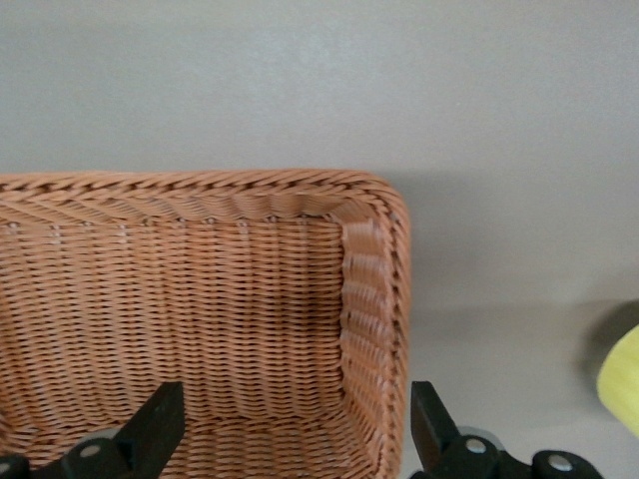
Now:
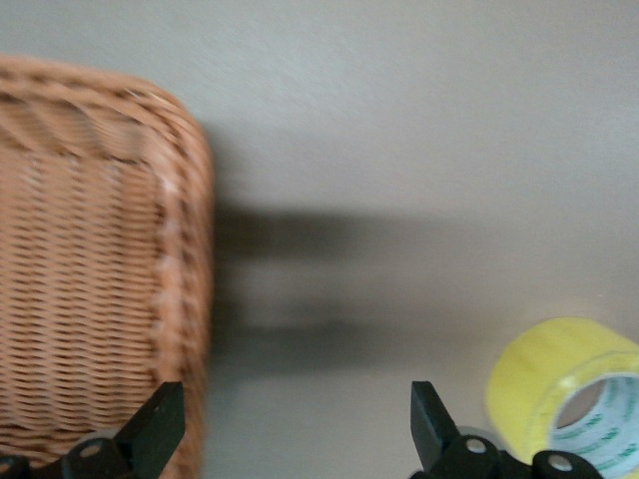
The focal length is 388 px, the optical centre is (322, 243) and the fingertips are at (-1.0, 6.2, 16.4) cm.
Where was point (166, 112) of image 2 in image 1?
[382, 192]
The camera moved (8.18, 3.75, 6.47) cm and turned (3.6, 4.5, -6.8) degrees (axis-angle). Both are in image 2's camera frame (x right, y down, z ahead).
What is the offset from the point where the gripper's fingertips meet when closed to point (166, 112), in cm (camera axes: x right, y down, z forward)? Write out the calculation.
Same point in image 1: (382, 192)
Lens distortion: small
Without the rotation = (382, 192) rotated by (-3.6, -4.5, 6.8) degrees = (355, 222)
Shift in x = 355 − 166 = 189 px
Pixels from centre = 355 − 322 = 33 px
Depth = (focal length × move right − pixels from centre × move ahead) / shift = (388 × 8.18 − 33 × 6.47) / 189 = (3173.84 − 213.51) / 189 = 2960.33 / 189 = 15.7 cm
Right of the camera = (x − centre x) × depth / focal length = (166 − 322) × 15.7 / 388 = -6.3 cm
Down from the camera = (y − centre y) × depth / focal length = (112 − 243) × 15.7 / 388 = -5.3 cm
Offset = (right, down, depth) − fingertips = (-6.3, -5.3, 15.7) − (-1.0, 6.2, 16.4) = (-5.3, -11.5, -0.7) cm
If I closed now, would that point be between the fingertips? no
